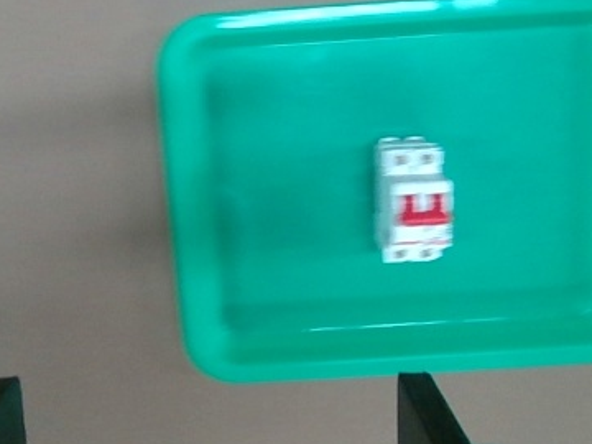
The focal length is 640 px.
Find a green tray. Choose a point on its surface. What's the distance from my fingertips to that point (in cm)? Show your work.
Where the fingertips would meet: at (210, 385), depth ≈ 16.4 cm
Green tray: at (538, 86), depth ≈ 44.2 cm
Ahead = object depth - fingertip depth = 44.2 - 16.4 = 27.8 cm
Right of the fingertips ≈ 21.0 cm
Down from the fingertips ≈ -10.7 cm
Distance = √(ahead² + right² + down²) = √(27.8² + 21.0² + (-10.7)²) = 36.4 cm
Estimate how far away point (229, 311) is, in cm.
48.0
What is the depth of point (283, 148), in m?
0.455
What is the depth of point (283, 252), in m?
0.470
